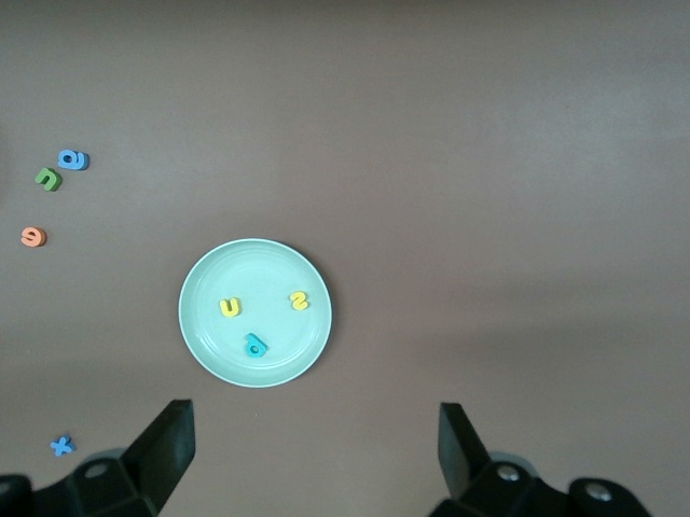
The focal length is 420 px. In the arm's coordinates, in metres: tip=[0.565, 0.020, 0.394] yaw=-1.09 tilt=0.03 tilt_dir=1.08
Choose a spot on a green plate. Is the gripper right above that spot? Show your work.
Green plate: pixel (206, 324)
Going straight down, the gripper lands at: (341, 276)
Offset right in the image ≈ -0.182 m
Offset up in the image ≈ -0.062 m
Image right, in the arm's axes = (cos(yaw), sin(yaw)) = (cos(-1.09), sin(-1.09)) = (0.462, -0.887)
Image up, in the arm's axes = (-sin(yaw), cos(yaw)) = (0.887, 0.462)
Move = offset right × image right + offset up × image up = -0.182 × (0.462, -0.887) + (-0.062) × (0.887, 0.462) = (-0.139, 0.133) m
Target = tip + move = (0.565, 0.020) + (-0.139, 0.133) = (0.426, 0.153) m
Length of the move = √((-0.139)² + 0.133²) = 0.192 m
Lined up (within 0.02 m)? 0.192 ≥ 0.02, so no
